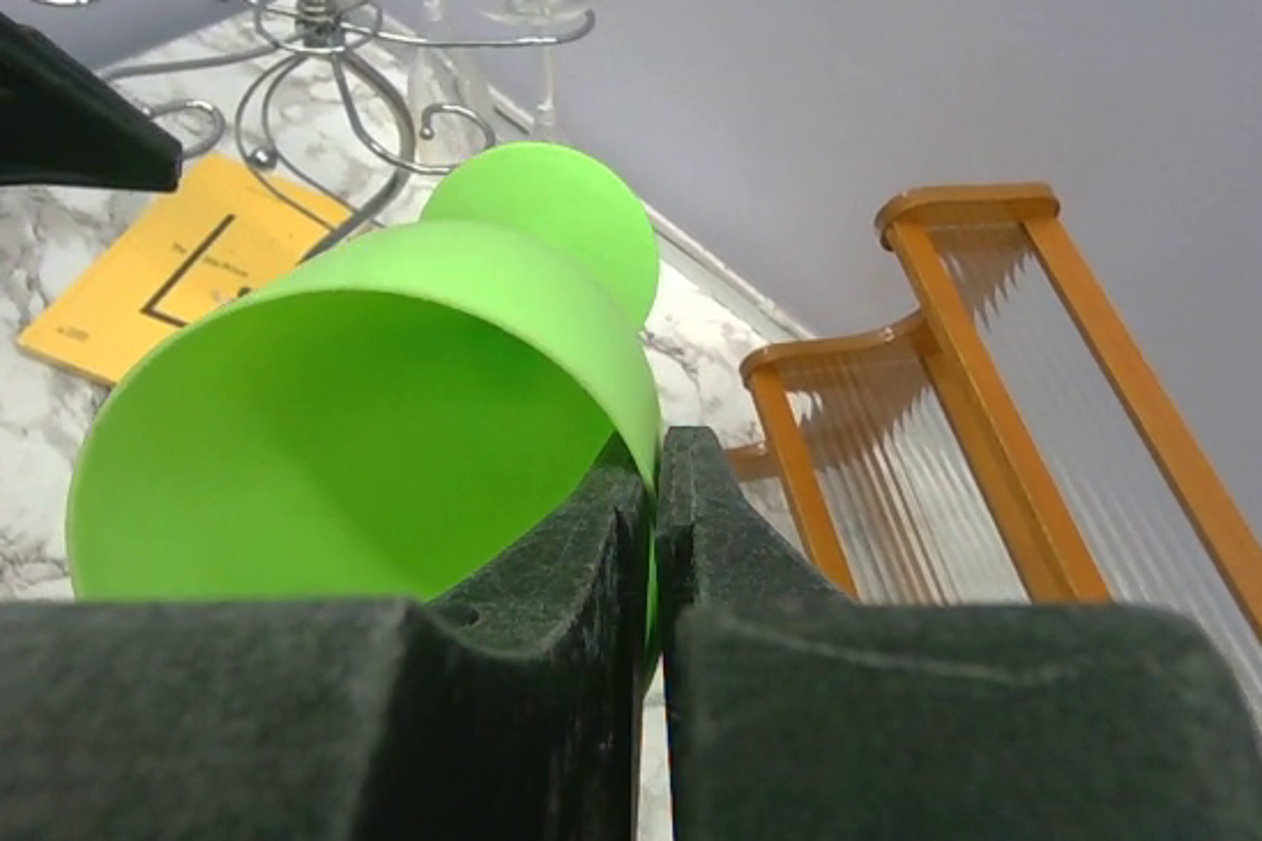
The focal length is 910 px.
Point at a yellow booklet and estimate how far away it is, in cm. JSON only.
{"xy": [217, 238], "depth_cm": 70.4}
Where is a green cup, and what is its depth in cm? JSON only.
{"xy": [369, 422], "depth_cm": 16.8}
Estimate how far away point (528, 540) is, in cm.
9.6
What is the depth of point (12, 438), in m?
0.595
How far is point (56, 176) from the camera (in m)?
0.208
